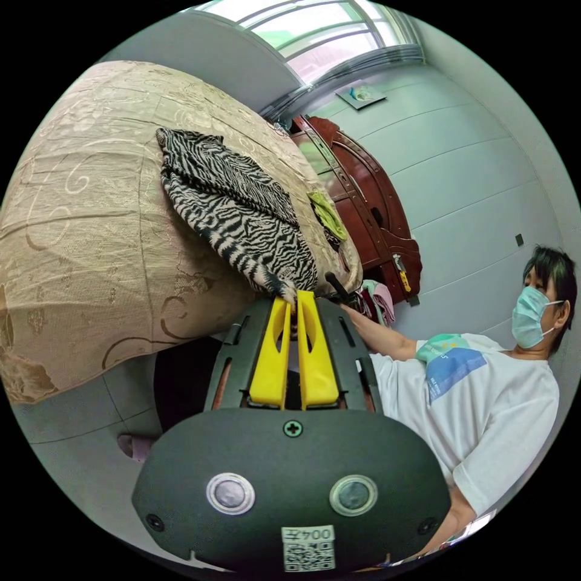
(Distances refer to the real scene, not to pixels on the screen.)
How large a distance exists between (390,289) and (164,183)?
1.64 metres

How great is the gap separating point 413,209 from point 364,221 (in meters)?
0.60

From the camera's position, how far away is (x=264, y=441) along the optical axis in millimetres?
44

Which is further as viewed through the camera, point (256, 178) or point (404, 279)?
point (404, 279)

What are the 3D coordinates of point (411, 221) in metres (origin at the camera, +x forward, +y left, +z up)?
(1.406, -1.203, 0.766)

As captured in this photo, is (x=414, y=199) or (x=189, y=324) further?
(x=414, y=199)

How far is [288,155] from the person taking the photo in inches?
52.51

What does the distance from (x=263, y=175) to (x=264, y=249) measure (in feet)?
1.73

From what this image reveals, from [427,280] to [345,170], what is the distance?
56.24 inches

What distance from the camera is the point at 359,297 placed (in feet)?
4.03

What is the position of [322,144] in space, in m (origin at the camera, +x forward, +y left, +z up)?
(1.529, -0.342, 1.788)

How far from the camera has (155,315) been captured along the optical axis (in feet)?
0.81

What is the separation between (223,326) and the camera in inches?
15.63

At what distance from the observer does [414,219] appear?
4.548 ft

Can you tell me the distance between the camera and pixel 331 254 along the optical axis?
42.02 inches

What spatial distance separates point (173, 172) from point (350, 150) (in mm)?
2047

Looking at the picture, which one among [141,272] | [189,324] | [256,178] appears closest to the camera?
[141,272]

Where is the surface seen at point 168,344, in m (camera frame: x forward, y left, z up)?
(0.307, 0.271, -0.105)

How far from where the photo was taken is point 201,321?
337 mm

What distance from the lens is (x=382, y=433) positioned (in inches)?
1.74

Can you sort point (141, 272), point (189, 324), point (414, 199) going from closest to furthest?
point (141, 272) → point (189, 324) → point (414, 199)

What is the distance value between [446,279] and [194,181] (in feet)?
6.75

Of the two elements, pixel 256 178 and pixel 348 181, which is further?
pixel 348 181
